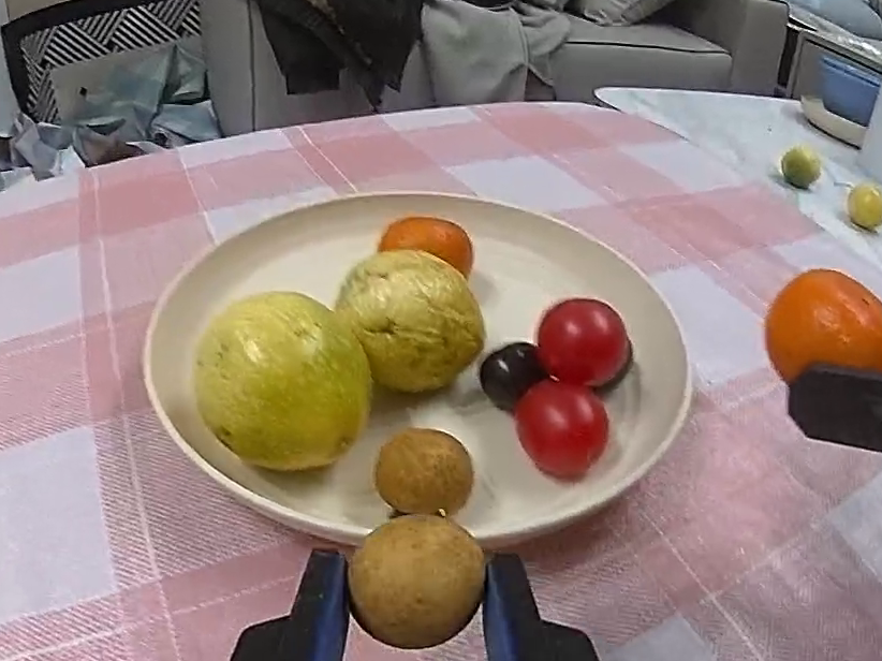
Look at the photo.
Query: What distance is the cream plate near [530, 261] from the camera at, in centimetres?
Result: I'd estimate 29.3 cm.
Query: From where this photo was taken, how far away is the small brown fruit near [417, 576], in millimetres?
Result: Somewhere near 106 mm.
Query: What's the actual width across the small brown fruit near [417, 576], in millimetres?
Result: Best guess: 23 mm.
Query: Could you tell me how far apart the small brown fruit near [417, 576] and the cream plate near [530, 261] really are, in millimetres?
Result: That's roughly 215 mm.
